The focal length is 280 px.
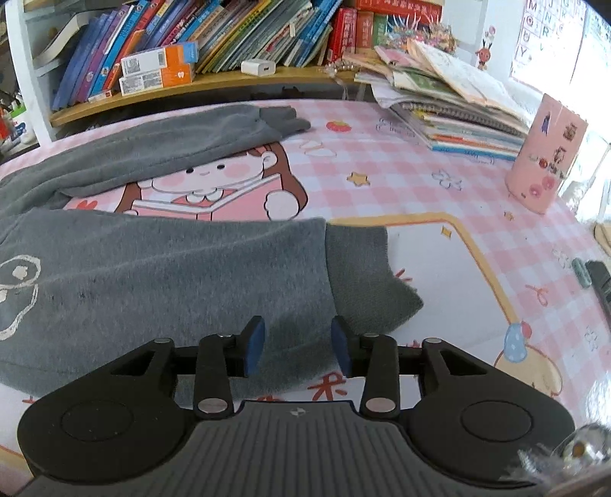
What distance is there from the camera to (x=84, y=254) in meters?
0.205

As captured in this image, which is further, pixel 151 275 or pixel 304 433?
pixel 151 275

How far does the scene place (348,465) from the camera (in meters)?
0.040

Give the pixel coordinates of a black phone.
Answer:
(600, 278)

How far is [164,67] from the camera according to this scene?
394mm

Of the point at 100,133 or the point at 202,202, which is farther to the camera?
the point at 100,133

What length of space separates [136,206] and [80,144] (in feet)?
0.915

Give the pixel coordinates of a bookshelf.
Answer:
[199, 50]

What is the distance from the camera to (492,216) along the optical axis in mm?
280

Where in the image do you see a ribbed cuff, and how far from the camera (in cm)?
[363,278], 18.1 cm

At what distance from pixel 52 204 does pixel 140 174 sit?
0.418 ft

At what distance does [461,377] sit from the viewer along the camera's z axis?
2.38 inches

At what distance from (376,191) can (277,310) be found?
18.3 cm

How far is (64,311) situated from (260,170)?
0.242m

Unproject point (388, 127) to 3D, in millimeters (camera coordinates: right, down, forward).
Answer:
(149, -203, 406)

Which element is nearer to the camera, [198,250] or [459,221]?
[198,250]

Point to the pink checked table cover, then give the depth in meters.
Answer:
(420, 183), 0.308 meters

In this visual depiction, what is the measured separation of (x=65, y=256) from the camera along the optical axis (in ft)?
0.665

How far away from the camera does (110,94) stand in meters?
0.419

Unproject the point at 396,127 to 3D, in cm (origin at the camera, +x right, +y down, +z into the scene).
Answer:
(16.3, -20.4, 40.7)

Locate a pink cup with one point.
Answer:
(546,152)

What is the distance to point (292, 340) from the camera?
160 mm
